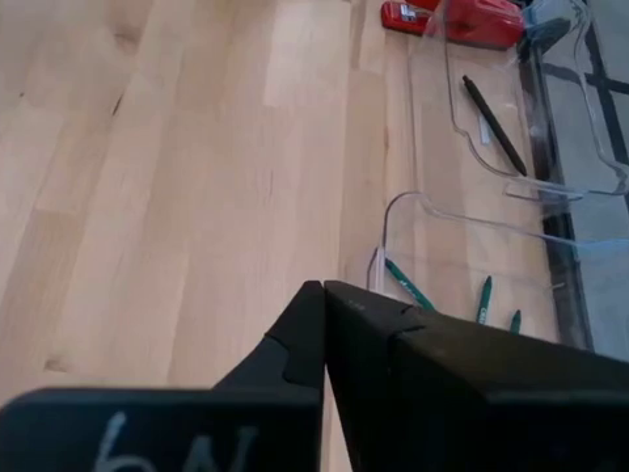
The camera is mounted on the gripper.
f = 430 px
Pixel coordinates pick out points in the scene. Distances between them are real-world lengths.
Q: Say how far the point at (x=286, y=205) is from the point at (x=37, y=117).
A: approx. 253 mm
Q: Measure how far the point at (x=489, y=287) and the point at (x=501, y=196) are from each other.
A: approx. 118 mm
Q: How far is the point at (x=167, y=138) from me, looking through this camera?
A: approx. 412 mm
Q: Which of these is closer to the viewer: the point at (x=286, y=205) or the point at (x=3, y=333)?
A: the point at (x=3, y=333)
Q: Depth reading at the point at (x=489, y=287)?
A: approx. 455 mm
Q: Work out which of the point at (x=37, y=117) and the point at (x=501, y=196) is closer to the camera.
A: the point at (x=37, y=117)
